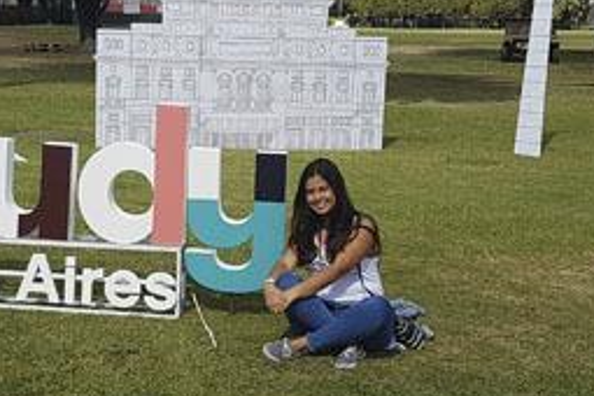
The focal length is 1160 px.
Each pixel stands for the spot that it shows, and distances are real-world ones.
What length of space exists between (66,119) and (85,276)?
9173 millimetres

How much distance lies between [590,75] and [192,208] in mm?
23739

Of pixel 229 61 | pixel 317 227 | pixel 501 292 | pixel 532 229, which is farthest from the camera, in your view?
pixel 229 61

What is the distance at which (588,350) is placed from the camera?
236 inches

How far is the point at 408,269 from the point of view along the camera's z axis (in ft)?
24.4

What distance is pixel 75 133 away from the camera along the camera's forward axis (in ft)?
44.0

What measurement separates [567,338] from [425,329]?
76 centimetres

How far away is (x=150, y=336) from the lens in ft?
18.8

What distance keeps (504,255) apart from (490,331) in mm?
1865

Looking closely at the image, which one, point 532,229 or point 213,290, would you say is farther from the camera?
point 532,229

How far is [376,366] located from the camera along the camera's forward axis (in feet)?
18.0

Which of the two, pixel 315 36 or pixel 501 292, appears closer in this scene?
pixel 501 292

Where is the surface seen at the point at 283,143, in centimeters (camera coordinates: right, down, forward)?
(-16, -61, 1296)

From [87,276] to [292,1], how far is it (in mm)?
7417

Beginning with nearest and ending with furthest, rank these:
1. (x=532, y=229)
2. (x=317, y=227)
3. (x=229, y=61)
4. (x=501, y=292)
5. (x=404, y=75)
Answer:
(x=317, y=227) < (x=501, y=292) < (x=532, y=229) < (x=229, y=61) < (x=404, y=75)

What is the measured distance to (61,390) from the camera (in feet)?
16.0

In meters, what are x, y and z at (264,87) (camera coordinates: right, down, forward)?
(-0.36, -1.22, 12.86)

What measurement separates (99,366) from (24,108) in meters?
11.5

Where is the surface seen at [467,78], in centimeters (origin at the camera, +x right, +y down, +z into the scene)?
(369, -263, 2594)

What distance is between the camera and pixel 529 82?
518 inches

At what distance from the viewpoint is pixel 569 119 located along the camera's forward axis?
17.4 metres

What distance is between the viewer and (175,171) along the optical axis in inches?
231

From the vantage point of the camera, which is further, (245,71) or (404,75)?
(404,75)
